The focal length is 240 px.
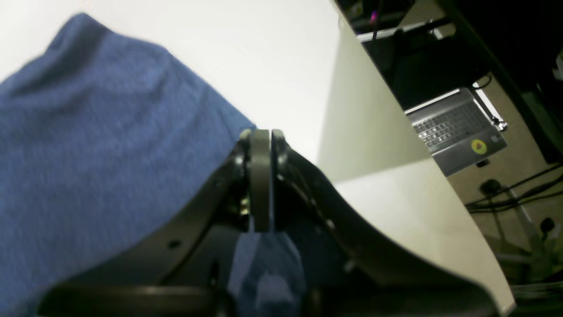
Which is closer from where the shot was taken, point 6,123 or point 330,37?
point 6,123

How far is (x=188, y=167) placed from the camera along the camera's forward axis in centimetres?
23.0

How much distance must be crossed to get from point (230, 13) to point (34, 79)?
0.22 meters

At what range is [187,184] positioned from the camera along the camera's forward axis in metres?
0.22

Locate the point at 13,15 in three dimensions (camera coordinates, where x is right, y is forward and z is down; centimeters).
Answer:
(-28.9, 25.3, -15.5)

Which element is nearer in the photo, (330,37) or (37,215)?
(37,215)

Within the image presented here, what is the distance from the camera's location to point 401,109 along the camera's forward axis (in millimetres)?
304

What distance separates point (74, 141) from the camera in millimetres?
219

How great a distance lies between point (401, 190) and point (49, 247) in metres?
0.33

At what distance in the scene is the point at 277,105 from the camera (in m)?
0.27

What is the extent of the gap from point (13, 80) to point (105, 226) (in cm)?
17.5

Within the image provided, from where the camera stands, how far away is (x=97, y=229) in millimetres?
200

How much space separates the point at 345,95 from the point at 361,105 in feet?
0.08

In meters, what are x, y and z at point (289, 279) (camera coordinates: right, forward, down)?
(0.007, 0.208, 0.104)

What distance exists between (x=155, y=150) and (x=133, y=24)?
16.2 centimetres

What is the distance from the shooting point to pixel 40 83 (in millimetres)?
230

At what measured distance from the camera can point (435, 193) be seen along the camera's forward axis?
270mm

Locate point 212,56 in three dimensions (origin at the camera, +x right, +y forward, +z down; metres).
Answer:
(-0.080, 0.282, -0.120)

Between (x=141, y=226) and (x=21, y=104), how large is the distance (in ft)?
0.54

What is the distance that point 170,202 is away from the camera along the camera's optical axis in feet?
0.70

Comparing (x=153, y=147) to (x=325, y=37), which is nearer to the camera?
(x=153, y=147)
